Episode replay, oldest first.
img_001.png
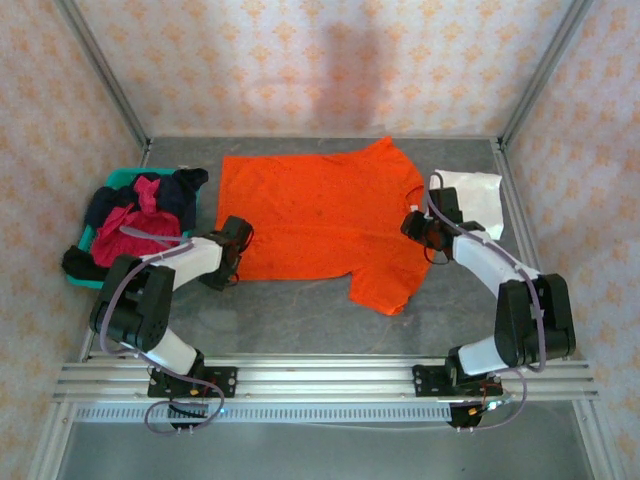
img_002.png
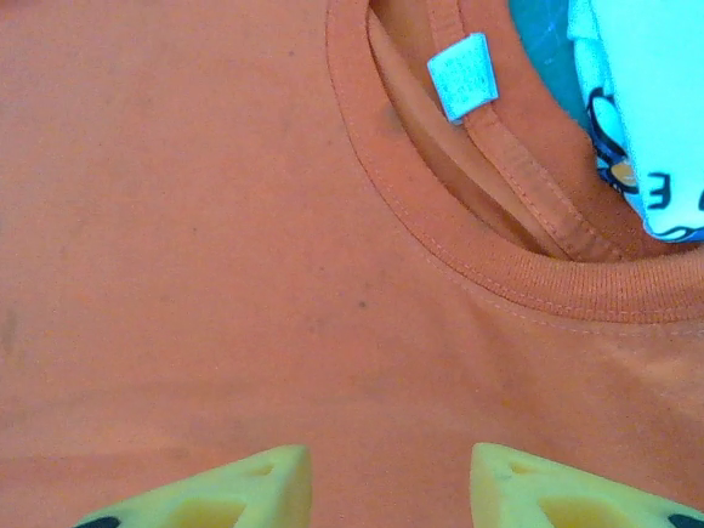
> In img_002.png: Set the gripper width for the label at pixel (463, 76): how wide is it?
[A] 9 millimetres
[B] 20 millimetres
[B]
